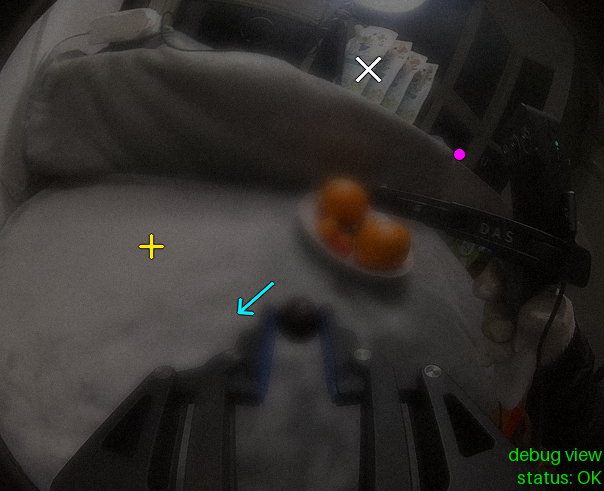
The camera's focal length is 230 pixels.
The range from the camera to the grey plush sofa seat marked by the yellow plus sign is 20.7 cm.
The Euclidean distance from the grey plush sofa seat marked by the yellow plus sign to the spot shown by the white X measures 55.0 cm.
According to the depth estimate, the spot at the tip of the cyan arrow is 19.4 cm from the camera.
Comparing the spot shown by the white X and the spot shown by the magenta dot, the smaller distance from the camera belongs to the spot shown by the white X.
